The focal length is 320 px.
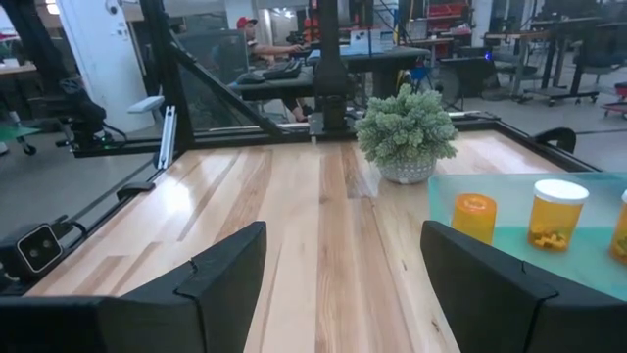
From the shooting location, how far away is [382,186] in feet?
1.691

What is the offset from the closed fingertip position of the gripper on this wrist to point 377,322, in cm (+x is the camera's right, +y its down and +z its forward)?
(4.6, 10.8, 17.1)

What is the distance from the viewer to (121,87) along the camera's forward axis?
11.667 feet

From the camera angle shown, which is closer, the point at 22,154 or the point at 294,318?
the point at 294,318

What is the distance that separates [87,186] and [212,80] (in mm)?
2364

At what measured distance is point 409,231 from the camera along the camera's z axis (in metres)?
0.397

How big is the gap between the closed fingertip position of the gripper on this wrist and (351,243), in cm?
28.4

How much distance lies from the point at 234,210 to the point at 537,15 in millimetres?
4153

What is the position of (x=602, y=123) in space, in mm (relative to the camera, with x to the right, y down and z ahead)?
(2639, -504, 2883)

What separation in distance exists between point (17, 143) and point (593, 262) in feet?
16.433

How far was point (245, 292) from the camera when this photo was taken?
0.275 feet

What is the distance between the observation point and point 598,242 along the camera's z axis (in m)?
0.351

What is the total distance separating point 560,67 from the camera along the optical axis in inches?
135.28

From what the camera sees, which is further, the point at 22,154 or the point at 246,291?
the point at 22,154

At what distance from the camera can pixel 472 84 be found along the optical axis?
3653 mm

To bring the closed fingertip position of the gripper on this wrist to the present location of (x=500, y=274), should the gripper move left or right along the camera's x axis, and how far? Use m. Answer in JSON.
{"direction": "right", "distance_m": 0.029}

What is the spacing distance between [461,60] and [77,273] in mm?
3952

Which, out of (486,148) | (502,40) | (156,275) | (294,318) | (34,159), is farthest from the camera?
(502,40)

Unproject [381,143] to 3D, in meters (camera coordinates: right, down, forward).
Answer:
(0.100, -0.051, 0.471)

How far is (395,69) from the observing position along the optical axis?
1.172 metres

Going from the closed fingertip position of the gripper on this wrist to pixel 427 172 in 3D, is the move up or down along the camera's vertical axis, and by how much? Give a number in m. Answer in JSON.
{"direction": "up", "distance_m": 0.028}

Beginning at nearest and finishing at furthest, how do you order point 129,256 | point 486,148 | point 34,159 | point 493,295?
point 493,295 < point 129,256 < point 486,148 < point 34,159

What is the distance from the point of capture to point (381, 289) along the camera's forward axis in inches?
12.33

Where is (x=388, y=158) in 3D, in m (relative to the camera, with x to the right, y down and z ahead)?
(0.111, -0.030, 0.475)

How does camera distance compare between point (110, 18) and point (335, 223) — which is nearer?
point (335, 223)

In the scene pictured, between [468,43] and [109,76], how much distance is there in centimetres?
403.4

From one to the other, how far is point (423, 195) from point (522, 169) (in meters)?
0.205
